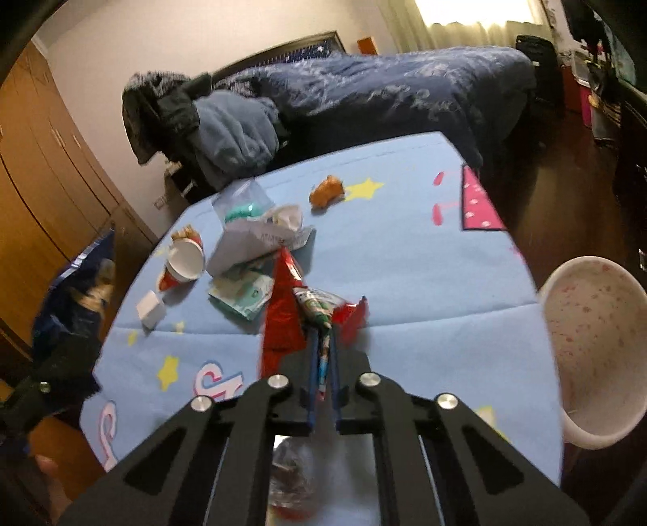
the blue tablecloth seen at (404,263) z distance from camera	18 centimeters
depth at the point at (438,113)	41 centimeters
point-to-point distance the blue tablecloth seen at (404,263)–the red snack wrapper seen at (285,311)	10 centimeters
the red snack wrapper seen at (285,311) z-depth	13 centimeters
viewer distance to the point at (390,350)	14 centimeters
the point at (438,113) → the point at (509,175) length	81 centimeters
